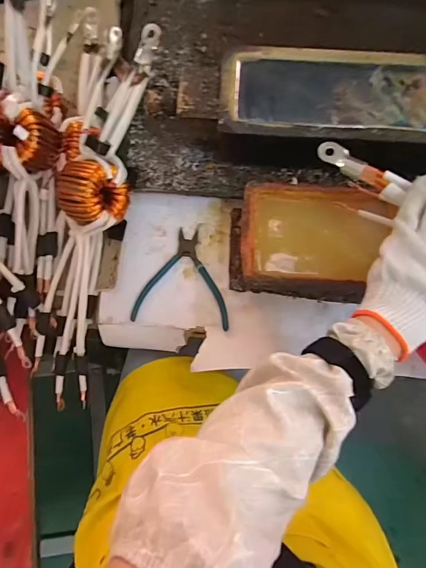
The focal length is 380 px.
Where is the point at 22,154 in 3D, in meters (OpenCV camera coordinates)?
(-0.232, -0.158, 0.469)

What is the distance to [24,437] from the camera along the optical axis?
20.85 inches

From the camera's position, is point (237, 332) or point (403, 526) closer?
point (237, 332)

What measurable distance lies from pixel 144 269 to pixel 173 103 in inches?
9.16

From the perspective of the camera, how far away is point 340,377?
11.25 inches

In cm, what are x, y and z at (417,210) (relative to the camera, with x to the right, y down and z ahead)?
(19.5, -7.1, 36.7)

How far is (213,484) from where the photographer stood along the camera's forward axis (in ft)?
0.743

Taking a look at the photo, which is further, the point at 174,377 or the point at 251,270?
the point at 174,377

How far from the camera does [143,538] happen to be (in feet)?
0.690

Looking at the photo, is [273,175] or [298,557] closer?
[298,557]

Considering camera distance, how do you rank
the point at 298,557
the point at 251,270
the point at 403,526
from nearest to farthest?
the point at 298,557
the point at 251,270
the point at 403,526

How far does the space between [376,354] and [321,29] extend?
601 mm

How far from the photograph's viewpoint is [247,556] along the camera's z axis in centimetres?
20.5

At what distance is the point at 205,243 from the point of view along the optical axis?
542 millimetres

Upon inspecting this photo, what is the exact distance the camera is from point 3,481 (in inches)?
20.57

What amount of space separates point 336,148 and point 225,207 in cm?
19.3

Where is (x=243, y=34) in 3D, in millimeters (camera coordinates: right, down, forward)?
(51, -412, 635)

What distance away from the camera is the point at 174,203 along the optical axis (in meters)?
0.557

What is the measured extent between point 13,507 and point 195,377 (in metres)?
0.296

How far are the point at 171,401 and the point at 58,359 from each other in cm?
16.0

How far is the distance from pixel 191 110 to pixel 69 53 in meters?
0.303

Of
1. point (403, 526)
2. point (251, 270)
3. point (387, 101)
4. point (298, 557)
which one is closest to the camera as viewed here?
point (298, 557)

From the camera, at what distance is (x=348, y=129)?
0.492 metres
